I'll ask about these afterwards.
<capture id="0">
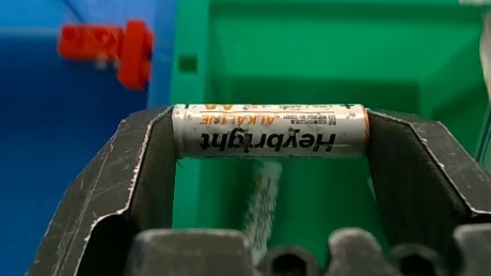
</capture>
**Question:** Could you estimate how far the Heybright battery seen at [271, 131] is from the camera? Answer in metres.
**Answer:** I'd say 0.10 meters.

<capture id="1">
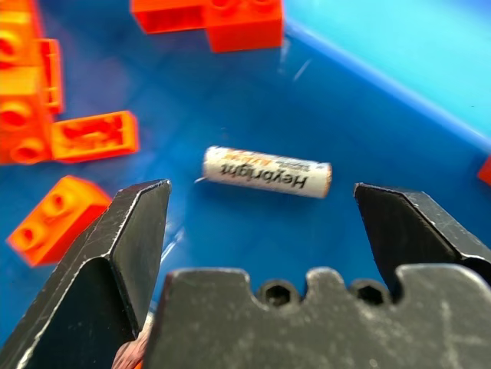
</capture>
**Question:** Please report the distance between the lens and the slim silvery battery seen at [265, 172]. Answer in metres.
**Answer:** Roughly 0.11 meters from the viewpoint.

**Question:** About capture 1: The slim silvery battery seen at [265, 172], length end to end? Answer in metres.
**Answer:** Best guess, 0.05 meters.

